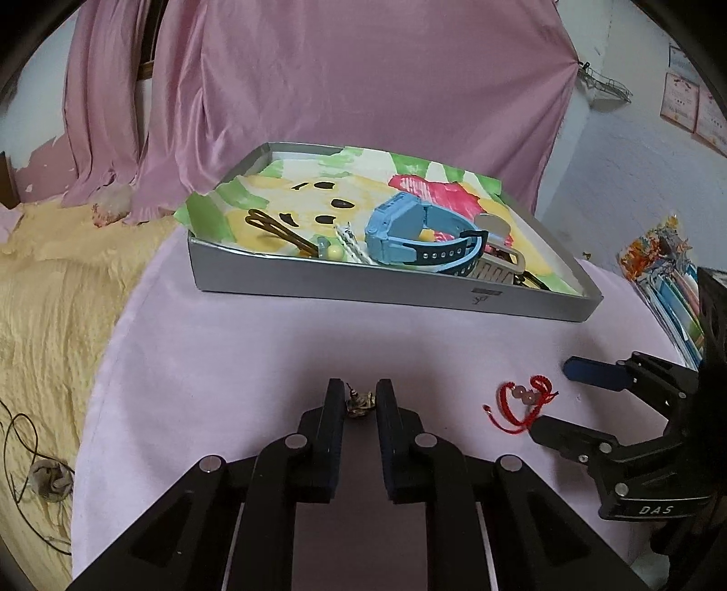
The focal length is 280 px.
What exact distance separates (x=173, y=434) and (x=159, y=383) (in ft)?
0.093

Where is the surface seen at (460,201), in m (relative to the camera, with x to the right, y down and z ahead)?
(0.132, -0.152, 0.328)

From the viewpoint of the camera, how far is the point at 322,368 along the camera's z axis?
0.136m

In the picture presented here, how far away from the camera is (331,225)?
0.226 m

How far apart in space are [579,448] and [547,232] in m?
0.282

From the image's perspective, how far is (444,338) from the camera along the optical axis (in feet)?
0.546

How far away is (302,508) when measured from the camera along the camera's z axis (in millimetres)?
89

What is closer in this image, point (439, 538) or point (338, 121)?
point (439, 538)

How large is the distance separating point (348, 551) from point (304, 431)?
54 mm

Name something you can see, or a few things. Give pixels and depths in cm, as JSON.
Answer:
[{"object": "small metal charm", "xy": [361, 402], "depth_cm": 12.6}, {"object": "grey tray", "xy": [345, 291], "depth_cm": 16.1}]

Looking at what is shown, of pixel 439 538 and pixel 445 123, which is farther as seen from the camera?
pixel 445 123

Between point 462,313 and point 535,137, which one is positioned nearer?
point 462,313

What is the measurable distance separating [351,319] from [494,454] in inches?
4.32

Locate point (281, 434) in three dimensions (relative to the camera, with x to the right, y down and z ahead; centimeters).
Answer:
(-3.3, 5.0, 10.9)

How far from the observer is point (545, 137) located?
0.807m

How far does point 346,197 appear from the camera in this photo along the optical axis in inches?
10.69

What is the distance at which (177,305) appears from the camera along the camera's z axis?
0.463ft

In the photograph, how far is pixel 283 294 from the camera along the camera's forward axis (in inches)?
6.31
